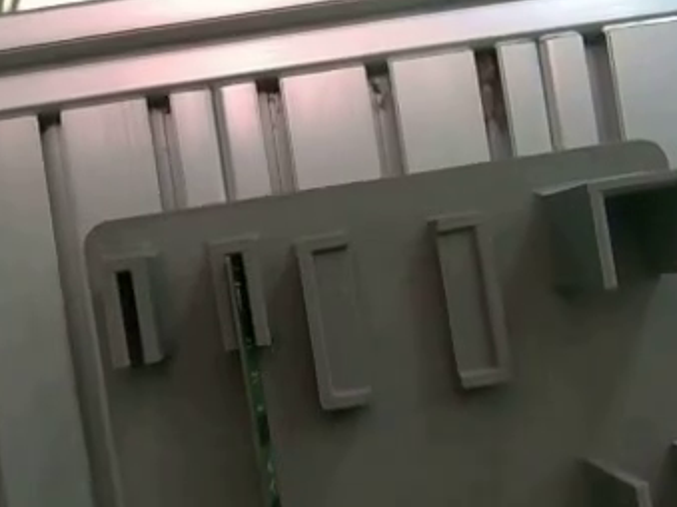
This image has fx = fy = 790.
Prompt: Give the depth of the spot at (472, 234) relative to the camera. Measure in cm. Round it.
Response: That's 27 centimetres.

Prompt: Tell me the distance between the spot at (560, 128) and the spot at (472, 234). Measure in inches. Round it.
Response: Roughly 2 inches.

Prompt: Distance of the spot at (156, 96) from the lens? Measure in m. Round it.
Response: I'd estimate 0.28 metres.

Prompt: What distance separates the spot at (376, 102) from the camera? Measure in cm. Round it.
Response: About 29 centimetres.

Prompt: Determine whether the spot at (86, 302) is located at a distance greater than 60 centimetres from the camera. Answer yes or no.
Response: No

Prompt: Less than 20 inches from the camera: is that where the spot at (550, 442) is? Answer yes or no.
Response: Yes

